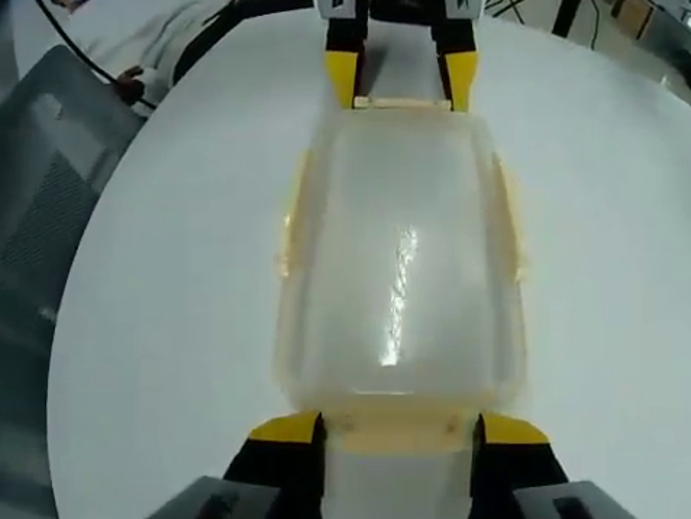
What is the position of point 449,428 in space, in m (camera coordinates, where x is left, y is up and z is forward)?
(-0.040, -0.069, 0.106)

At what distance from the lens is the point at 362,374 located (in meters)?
0.13

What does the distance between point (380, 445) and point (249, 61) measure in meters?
0.34

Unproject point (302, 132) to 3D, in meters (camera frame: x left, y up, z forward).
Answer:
(0.032, 0.085, 0.194)

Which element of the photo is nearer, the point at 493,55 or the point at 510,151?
the point at 510,151

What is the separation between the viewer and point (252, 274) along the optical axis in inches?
6.11

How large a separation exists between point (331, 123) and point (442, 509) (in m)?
0.23

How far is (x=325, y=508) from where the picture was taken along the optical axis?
10.5 centimetres

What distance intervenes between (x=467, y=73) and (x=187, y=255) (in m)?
0.20

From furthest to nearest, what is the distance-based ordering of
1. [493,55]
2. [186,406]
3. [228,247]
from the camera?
1. [493,55]
2. [228,247]
3. [186,406]

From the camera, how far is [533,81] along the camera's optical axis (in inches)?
7.80

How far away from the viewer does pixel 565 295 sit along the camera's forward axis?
12.6cm

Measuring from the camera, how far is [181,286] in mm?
159

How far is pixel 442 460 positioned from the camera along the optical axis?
0.349 feet

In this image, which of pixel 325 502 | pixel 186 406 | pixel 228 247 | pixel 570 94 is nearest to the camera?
pixel 325 502

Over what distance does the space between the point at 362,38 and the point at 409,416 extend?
205 millimetres

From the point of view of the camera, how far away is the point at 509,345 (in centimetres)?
12.1

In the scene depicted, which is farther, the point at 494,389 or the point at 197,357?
the point at 197,357

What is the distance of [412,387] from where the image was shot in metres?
0.12

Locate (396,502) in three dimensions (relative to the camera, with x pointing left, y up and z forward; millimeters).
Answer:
(-18, -107, 102)

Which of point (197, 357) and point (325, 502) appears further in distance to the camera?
point (197, 357)

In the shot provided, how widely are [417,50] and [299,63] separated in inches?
4.31

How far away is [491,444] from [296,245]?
126 mm
